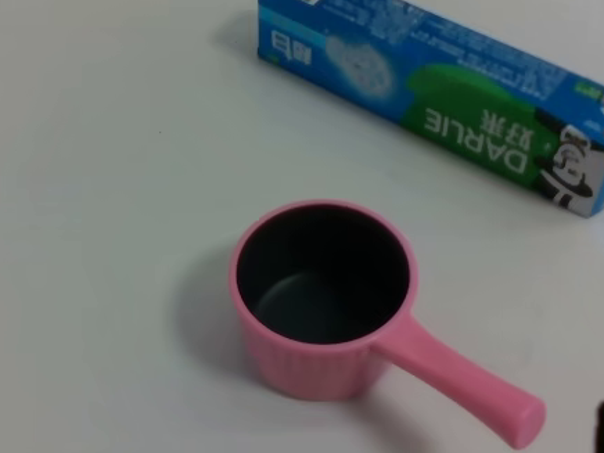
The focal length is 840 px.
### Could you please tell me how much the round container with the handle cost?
I'm sorry, but I can't tell its price from the photo.

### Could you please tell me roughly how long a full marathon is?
About 42.2 kilometres.

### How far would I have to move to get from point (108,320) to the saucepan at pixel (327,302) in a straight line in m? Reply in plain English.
I get 0.12 m.

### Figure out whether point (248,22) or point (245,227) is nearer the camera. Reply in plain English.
The closer one is point (245,227).

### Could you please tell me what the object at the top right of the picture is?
It is a box of Darlie toothpaste.

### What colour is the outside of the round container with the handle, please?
The outside of the container is pink.

